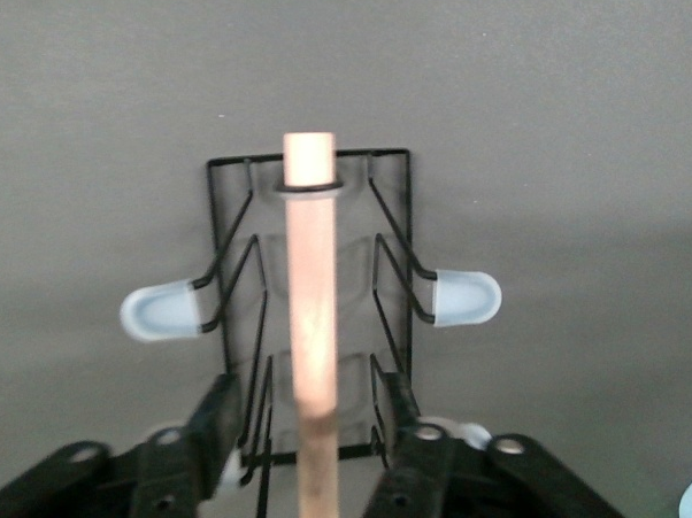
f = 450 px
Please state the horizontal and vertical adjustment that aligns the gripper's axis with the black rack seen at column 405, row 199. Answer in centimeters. 5.5 centimeters right; 8.2 centimeters up
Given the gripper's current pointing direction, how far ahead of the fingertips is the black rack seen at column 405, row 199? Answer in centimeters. 15.0 centimeters
